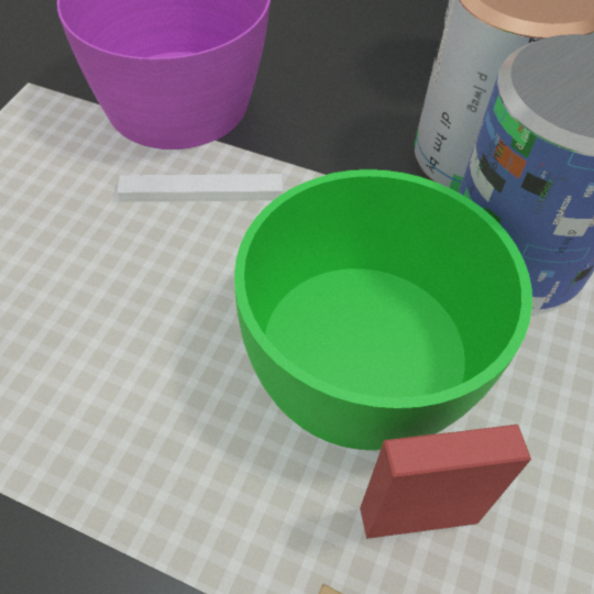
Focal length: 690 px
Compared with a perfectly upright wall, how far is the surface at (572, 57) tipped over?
90°
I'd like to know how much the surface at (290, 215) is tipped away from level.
88°
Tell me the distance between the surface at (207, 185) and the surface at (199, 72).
6 centimetres
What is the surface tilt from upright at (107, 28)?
12°
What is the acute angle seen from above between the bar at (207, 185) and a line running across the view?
2°
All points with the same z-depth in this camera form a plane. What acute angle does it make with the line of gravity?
55°
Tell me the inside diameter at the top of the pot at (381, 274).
11 centimetres
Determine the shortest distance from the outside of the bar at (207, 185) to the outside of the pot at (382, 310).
5 centimetres
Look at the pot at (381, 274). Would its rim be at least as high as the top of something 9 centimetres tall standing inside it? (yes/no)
No
